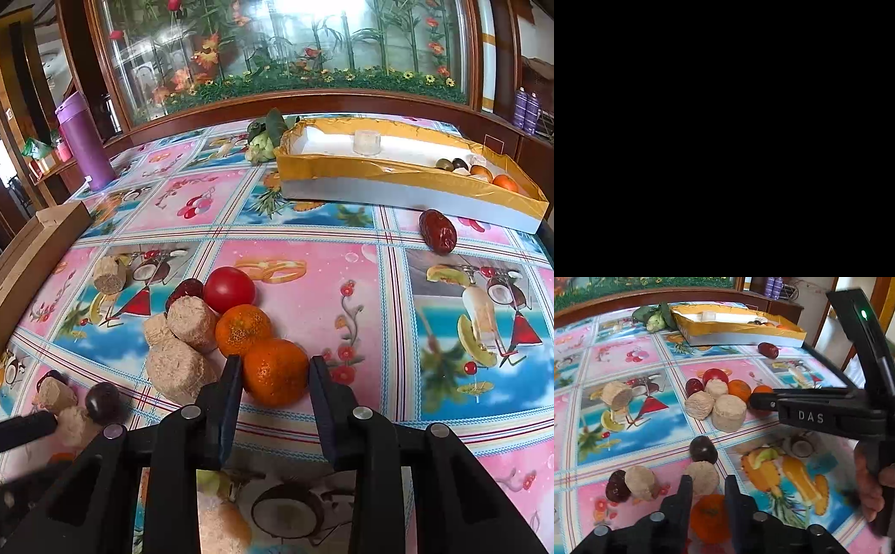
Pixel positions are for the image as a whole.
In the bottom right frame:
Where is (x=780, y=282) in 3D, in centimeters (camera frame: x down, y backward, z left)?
(-105.4, -115.9, -46.3)

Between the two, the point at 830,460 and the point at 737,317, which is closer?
the point at 830,460

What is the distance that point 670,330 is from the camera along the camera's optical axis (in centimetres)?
37.6

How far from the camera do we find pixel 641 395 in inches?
8.35

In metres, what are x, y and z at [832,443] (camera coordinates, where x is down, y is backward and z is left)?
(0.033, -0.211, -0.139)

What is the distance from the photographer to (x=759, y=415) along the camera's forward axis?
22.1 cm

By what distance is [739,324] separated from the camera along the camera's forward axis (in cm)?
31.4

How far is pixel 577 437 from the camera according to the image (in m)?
0.154

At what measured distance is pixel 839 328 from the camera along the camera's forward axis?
107.7cm

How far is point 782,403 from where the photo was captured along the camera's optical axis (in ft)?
0.427

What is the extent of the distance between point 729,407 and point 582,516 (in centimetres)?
16.7

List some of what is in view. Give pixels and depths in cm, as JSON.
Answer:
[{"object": "orange", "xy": [710, 518], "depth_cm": 10.6}]

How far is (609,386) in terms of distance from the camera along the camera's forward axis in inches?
6.92

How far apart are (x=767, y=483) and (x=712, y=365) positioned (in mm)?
193

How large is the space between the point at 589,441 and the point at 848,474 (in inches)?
11.44

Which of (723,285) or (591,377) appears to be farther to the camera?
(723,285)

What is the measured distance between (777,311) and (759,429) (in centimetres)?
146.9

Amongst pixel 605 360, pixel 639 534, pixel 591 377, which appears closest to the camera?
pixel 639 534
